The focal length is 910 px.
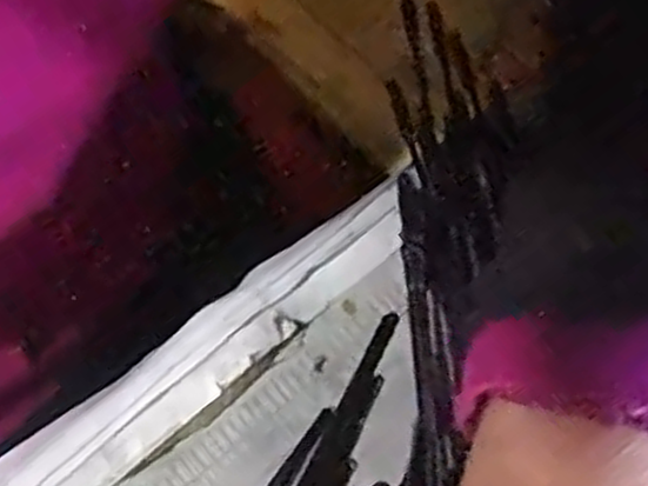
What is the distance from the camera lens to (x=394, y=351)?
9.89 inches

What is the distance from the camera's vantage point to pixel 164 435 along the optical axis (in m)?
0.23

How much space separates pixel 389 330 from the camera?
0.827ft

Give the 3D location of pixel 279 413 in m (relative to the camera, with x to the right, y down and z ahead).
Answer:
(-0.012, 0.046, 0.243)

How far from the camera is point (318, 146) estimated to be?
0.26 metres

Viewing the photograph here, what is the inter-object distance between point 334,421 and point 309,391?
0.42 inches

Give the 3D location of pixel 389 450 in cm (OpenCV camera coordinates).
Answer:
(1.8, 5.6, 24.3)

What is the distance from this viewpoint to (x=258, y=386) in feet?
0.80

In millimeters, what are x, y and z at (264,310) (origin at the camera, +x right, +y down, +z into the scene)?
(-16, 19, 246)

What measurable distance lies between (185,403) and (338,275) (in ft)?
0.18

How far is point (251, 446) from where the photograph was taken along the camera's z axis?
239 millimetres

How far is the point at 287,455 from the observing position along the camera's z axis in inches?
9.45

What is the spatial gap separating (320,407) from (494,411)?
0.08 m

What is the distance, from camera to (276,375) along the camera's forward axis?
0.807ft

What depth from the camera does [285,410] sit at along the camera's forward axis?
0.24m
